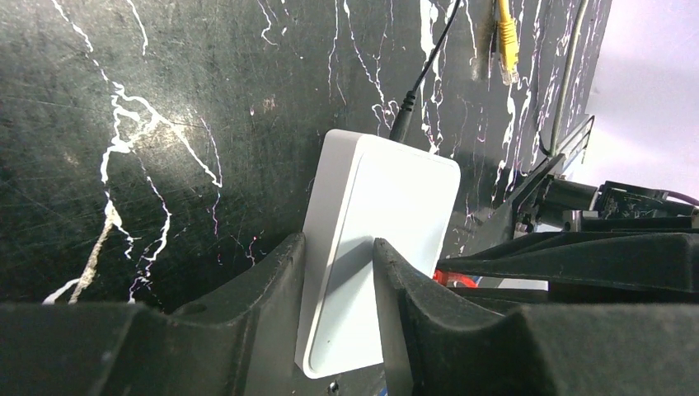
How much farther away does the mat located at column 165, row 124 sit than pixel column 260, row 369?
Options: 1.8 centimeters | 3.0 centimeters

3.0 centimeters

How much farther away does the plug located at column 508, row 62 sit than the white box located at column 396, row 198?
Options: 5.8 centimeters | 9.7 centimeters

9.7 centimeters

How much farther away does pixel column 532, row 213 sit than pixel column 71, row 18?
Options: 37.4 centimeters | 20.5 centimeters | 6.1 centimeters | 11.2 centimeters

37.4 centimeters

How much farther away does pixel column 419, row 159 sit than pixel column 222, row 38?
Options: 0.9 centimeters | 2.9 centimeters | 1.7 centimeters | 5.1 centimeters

5.1 centimeters

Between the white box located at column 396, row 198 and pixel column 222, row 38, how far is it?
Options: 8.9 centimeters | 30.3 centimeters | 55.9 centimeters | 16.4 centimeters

8.9 centimeters

